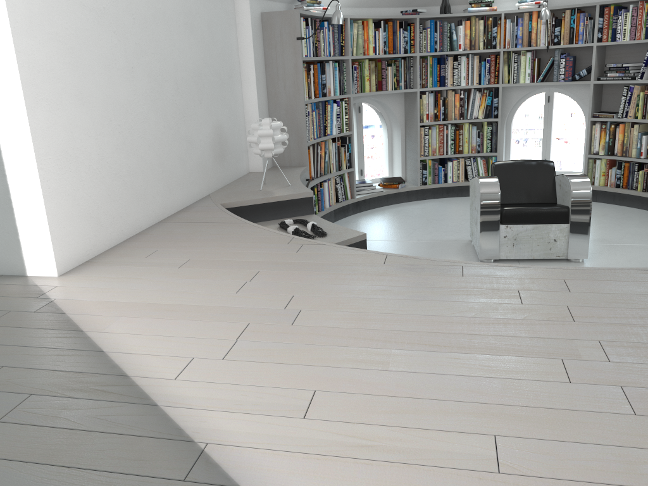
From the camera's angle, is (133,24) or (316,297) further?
(133,24)

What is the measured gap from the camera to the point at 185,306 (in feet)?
7.16

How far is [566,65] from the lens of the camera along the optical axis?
5.98m

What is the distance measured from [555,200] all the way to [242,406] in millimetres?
3846

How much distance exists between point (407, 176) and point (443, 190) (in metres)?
0.47

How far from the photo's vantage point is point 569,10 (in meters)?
5.84

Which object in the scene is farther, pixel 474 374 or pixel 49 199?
pixel 49 199

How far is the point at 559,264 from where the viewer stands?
14.2 ft

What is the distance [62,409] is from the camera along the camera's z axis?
1541 millimetres

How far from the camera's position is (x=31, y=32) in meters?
2.42

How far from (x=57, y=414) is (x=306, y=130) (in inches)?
153

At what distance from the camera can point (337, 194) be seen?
593 cm

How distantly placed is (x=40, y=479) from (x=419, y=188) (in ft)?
18.6

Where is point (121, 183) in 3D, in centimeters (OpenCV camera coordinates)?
(-111, -23, 308)

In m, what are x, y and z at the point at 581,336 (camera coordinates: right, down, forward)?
(0.82, 0.35, 1.79)

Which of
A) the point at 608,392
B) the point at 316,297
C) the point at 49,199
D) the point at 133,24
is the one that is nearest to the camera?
the point at 608,392

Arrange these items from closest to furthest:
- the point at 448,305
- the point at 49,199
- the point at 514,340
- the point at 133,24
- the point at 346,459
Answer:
the point at 346,459, the point at 514,340, the point at 448,305, the point at 49,199, the point at 133,24

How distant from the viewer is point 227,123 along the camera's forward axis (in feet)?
14.9

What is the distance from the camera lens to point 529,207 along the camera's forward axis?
434 cm

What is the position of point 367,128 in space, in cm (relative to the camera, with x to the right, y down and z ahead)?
(205, -461, 2654)

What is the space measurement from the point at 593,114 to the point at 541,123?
2500 centimetres

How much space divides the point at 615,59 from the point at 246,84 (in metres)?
3.95

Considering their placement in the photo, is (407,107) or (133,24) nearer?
(133,24)
